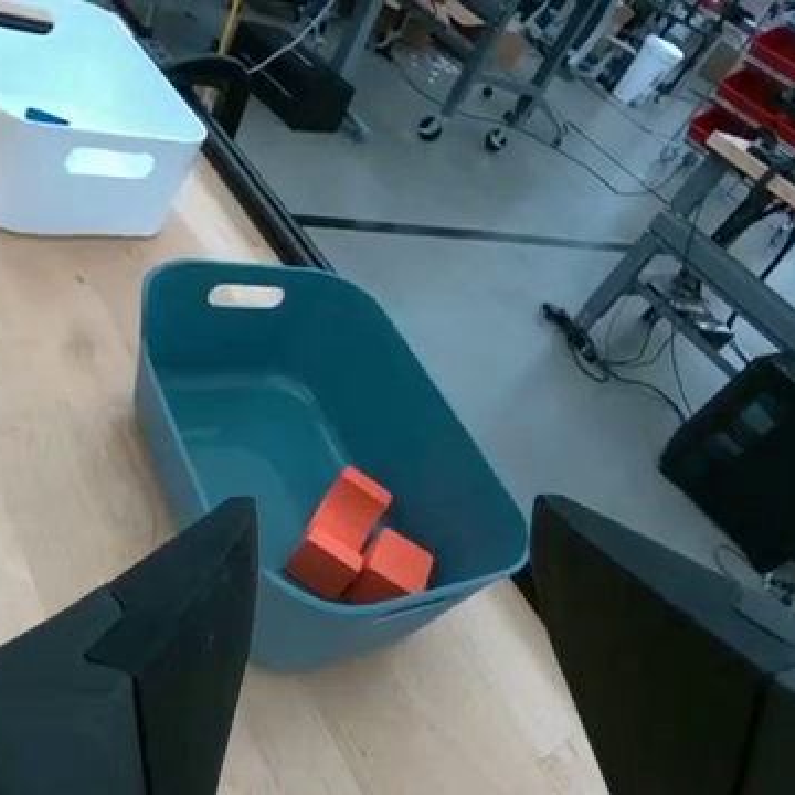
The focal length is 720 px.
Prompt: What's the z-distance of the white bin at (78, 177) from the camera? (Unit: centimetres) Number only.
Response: 43

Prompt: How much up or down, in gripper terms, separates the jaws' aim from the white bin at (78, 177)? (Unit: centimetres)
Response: up: 3

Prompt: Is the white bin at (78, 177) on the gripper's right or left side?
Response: left

